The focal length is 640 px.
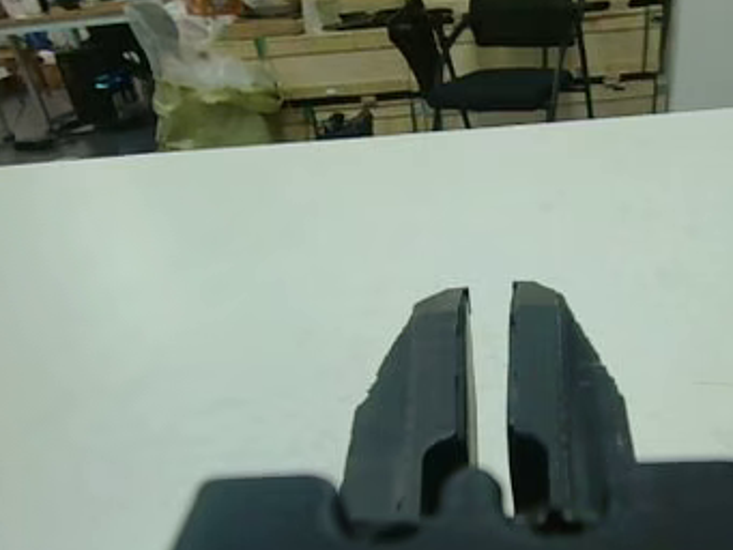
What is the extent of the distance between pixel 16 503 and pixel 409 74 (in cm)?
255.1

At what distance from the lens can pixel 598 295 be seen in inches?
11.25

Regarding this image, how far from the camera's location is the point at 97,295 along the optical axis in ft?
1.242

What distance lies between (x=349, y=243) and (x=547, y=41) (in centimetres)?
209.3

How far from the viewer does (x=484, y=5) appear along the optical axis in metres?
2.295

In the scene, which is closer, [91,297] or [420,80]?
[91,297]

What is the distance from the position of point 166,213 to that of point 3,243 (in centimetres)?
10.3

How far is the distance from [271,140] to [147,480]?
2.510m

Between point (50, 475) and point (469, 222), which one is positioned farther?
point (469, 222)

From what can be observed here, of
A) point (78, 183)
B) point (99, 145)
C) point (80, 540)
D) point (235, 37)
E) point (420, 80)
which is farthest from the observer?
point (99, 145)

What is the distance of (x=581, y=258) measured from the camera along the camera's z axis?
321 mm

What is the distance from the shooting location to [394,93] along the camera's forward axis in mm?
2662

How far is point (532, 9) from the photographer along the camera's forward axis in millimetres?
2217

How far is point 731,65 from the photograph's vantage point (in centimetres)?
223.3

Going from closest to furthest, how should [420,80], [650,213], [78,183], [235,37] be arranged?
[650,213] < [78,183] < [420,80] < [235,37]

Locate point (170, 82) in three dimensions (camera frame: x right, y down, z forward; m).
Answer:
(-0.677, -0.678, 2.510)

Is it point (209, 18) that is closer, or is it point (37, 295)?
point (37, 295)

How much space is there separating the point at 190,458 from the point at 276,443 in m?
0.030

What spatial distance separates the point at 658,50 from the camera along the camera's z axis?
2.392 meters

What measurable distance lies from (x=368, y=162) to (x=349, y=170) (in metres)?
0.021

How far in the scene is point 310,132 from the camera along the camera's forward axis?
2.815m

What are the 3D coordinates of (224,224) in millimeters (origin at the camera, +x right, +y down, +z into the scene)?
(-91, -32, 449)

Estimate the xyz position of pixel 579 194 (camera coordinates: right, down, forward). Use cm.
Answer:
(13.7, -5.3, 40.3)
